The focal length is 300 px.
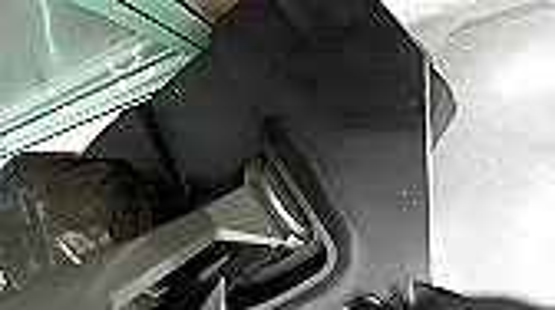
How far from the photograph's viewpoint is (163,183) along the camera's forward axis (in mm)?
516

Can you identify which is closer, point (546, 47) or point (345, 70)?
point (345, 70)

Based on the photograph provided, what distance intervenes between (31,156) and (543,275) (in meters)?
0.911

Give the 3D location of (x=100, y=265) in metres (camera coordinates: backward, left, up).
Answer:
(-0.168, 0.099, -0.062)

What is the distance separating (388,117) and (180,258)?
0.297 m

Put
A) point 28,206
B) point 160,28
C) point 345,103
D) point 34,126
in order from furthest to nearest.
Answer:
point 34,126 > point 160,28 > point 345,103 > point 28,206

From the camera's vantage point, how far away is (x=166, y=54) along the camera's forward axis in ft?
2.502

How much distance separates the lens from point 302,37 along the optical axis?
42.8 cm

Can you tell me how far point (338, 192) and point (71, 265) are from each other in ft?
1.033

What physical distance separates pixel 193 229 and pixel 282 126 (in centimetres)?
22.4

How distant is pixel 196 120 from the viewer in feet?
1.750

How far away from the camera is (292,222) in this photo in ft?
1.134

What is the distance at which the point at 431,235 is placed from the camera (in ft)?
1.158

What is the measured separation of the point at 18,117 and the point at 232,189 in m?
1.004

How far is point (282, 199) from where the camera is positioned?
1.179ft

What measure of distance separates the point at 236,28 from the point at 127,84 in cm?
53.9

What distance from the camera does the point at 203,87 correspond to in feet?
1.738

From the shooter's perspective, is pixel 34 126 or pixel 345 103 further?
pixel 34 126

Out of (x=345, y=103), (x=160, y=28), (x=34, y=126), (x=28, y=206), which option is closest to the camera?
(x=28, y=206)

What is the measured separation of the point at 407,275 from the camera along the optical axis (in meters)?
0.362

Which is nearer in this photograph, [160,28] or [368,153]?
[368,153]

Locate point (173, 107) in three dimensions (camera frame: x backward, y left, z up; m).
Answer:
(-0.563, 0.195, 0.091)

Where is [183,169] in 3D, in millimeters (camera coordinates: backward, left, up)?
(-538, 168, -26)
